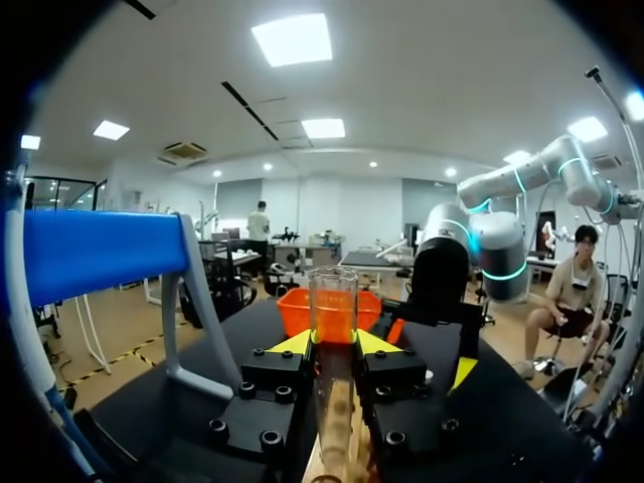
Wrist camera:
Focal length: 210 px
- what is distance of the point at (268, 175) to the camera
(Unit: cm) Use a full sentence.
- Relative to the camera, the point at (268, 175) sits at a depth of 512 centimetres.
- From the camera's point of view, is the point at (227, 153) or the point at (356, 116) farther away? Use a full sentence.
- Checking the point at (356, 116) against the point at (227, 153), the farther from the camera turns out to be the point at (227, 153).
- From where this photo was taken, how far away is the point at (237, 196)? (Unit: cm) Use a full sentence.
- The camera is separated from the point at (237, 196) by 546 centimetres.
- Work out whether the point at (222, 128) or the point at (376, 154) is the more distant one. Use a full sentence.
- For the point at (222, 128) versus the point at (376, 154), the deeper object is the point at (376, 154).
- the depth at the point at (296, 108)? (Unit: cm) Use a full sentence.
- From where the picture was taken, the point at (296, 108) is about 229 centimetres away.
